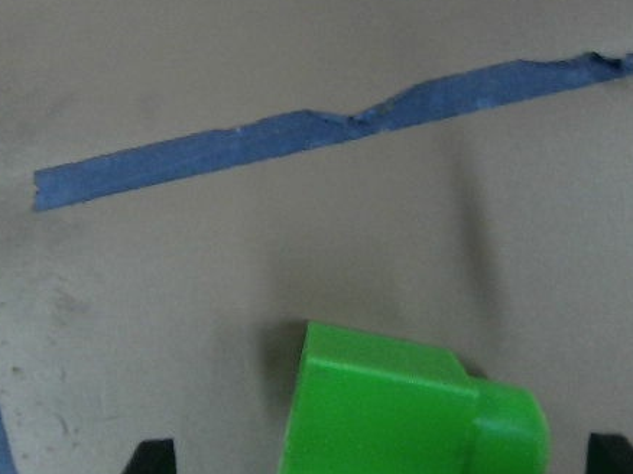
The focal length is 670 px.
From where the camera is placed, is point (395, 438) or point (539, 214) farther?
point (539, 214)

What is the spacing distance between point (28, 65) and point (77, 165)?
0.028 meters

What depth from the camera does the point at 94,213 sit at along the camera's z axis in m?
0.172

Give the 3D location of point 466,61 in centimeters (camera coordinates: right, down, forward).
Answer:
(3.7, -4.4, 16.5)

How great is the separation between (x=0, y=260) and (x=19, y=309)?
13 millimetres

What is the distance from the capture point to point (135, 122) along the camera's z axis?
0.554 feet

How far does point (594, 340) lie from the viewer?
0.172 meters

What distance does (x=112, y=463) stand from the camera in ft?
0.588

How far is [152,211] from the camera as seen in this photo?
17.1 cm

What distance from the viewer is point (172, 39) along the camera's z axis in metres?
0.166

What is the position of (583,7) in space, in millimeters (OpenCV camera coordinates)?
(66, -57, 163)

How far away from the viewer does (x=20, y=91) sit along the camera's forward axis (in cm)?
16.9

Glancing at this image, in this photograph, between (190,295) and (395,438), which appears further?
(190,295)

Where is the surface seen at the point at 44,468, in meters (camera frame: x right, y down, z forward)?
(-0.071, 0.061, 0.180)

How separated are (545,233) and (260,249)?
72 mm

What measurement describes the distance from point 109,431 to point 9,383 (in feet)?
0.094

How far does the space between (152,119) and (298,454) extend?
8.8 centimetres

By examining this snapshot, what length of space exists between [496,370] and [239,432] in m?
0.068

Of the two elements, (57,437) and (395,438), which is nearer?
(395,438)

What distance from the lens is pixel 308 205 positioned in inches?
6.70

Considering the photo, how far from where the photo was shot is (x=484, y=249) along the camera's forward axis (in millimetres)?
170
